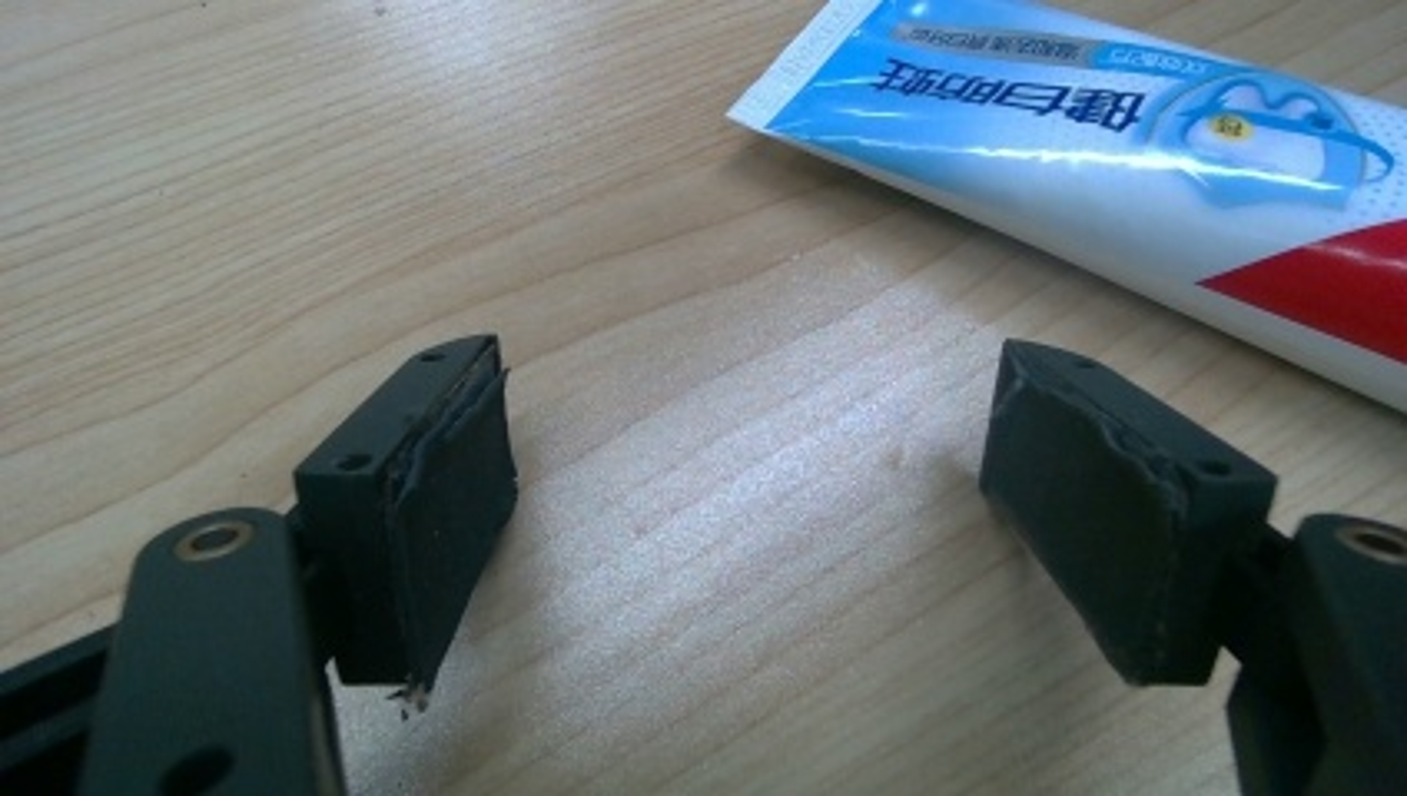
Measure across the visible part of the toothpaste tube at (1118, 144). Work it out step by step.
Real size ~ 4.0 cm
Opposite edges: (1068, 260), (1163, 41)
Apparent size = sqrt((1163 - 1068)**2 + (260 - 41)**2) = 239 px
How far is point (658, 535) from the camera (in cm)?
10.4
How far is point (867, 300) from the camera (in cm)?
12.2
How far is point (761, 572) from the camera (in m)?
0.102
